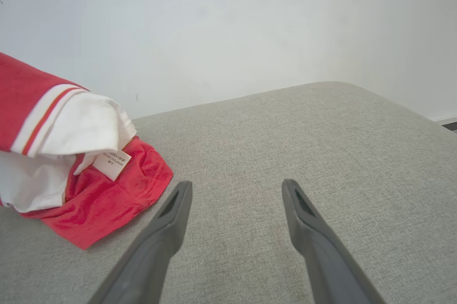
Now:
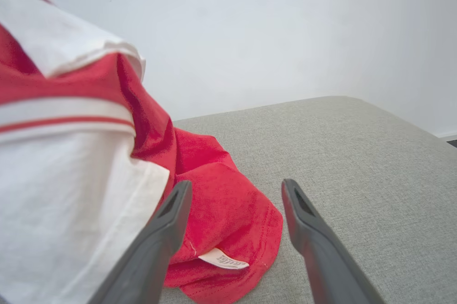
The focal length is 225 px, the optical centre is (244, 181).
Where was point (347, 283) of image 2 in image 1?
on the gripper
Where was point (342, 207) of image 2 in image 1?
[339, 208]
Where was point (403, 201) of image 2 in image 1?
[406, 198]
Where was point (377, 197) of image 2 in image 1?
[377, 194]
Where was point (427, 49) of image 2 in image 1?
[422, 29]
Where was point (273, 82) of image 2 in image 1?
[261, 69]
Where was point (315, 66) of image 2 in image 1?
[305, 50]
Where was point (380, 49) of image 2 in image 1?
[372, 30]
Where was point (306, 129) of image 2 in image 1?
[297, 118]
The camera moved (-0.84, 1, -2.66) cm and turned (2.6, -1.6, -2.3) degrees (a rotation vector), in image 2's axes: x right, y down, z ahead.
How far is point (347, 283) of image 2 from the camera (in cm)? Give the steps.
Match in image 1: it moves with the camera, so can't triangulate
Depth ≈ 6.2 cm
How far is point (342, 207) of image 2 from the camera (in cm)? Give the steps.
Match in image 1: (339, 208)
Lens distortion: small
Corrected for the turn = (339, 208) rotated by (-2.6, 1.6, 2.3) degrees = (346, 223)
Shift in y = 223 - 207 = 16 px
Pixels from centre = 223 - 181 = 42 px
Depth = (focal length · move down - pixels from centre · move ahead) / shift = (225 · 1 - 42 · (-2.66)) / 16 = (225 - (-111.72)) / 16 = 336.72 / 16 = 21.0 cm
